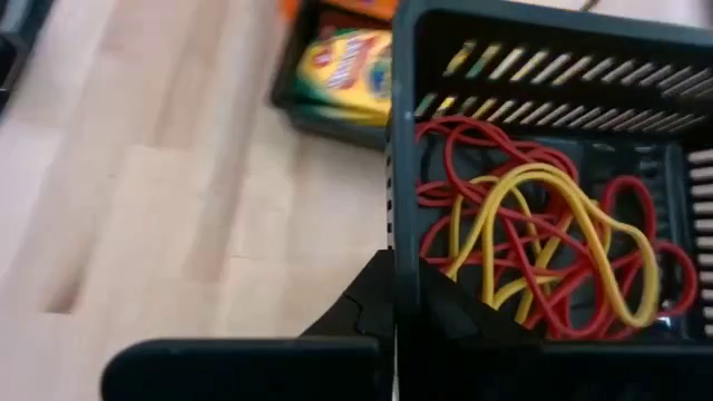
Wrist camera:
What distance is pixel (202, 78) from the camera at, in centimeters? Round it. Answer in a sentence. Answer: Pixel (202, 78) appears at a camera distance of 31 cm.
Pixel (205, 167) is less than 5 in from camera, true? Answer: no
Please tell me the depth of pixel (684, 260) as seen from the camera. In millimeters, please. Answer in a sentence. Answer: The depth of pixel (684, 260) is 181 mm.
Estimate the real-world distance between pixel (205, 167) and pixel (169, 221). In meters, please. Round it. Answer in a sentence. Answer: The distance of pixel (205, 167) from pixel (169, 221) is about 0.05 m.
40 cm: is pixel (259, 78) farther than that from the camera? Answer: no
